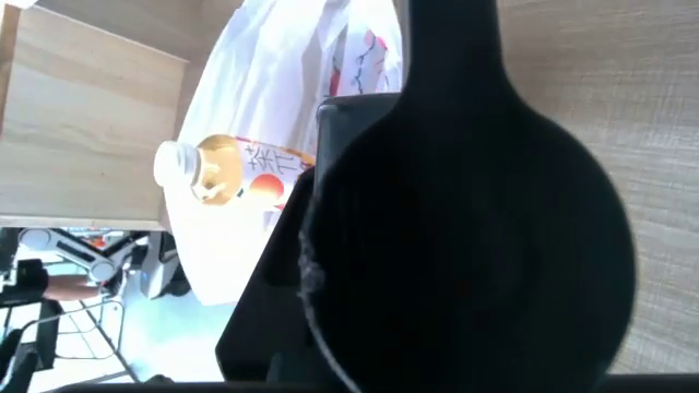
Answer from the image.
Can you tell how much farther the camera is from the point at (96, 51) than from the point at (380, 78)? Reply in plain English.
Just about 20.9 cm.

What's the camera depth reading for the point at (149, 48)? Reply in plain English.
Depth: 63.4 cm.

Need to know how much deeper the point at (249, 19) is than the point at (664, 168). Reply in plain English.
About 14.1 cm further away.

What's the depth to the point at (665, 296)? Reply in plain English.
22.0 cm, roughly.

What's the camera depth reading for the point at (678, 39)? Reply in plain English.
It's 23.2 cm away.

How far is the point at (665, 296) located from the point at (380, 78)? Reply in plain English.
Close to 29.8 cm.

